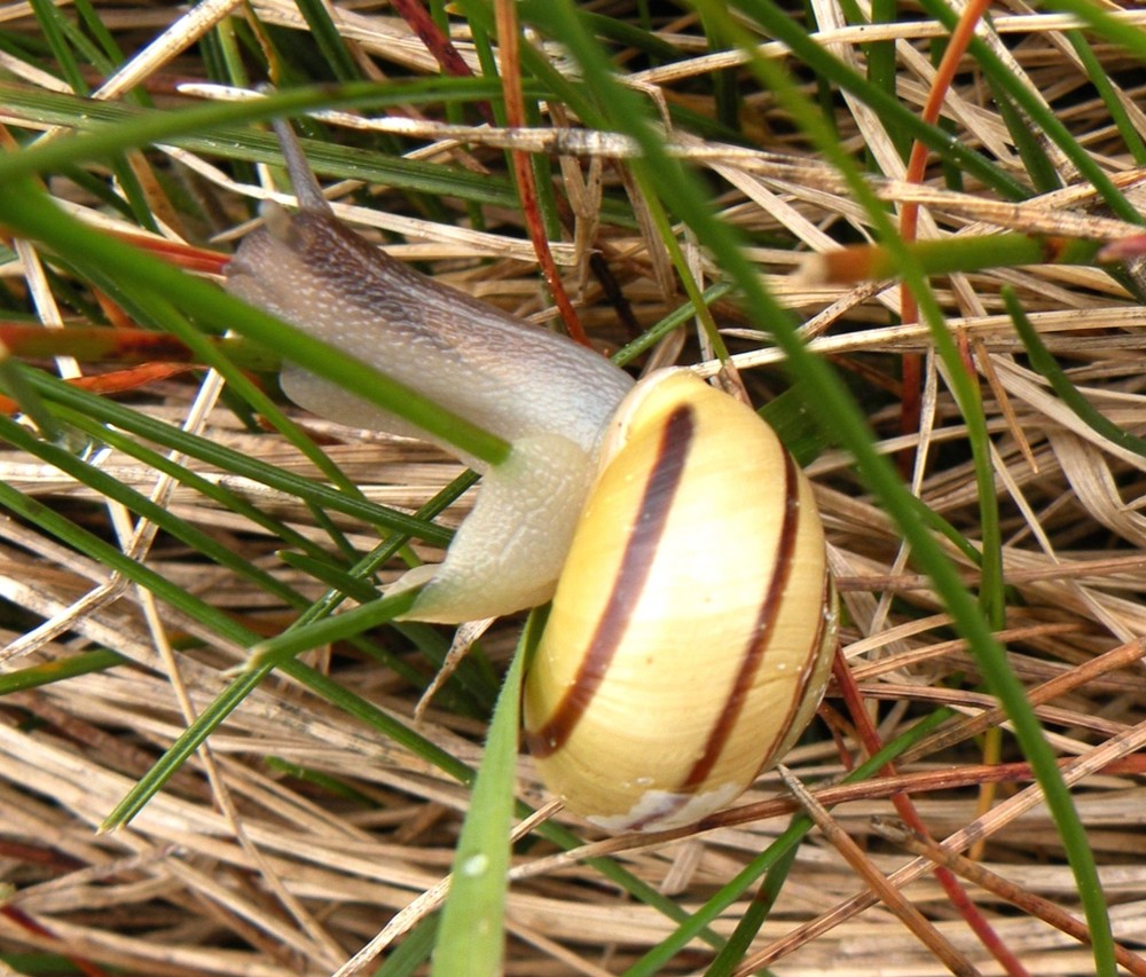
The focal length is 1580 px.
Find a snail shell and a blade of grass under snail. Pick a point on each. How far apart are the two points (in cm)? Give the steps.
Snail shell: pixel (682, 616), depth ~ 6.6 cm
Blade of grass under snail: pixel (233, 461), depth ~ 7.3 cm
Gap in the image plane ~ 2.1 cm
Depth gap = 7.3 - 6.6 = 0.7 cm
Distance = sqrt(gap in the image plane**2 + depth gap**2) = sqrt(2.1**2 + 0.7**2) = 2.2 cm
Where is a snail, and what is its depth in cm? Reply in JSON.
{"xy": [587, 525], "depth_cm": 7.0}
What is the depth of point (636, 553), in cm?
6.7
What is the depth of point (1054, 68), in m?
0.089
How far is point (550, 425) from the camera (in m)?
0.075
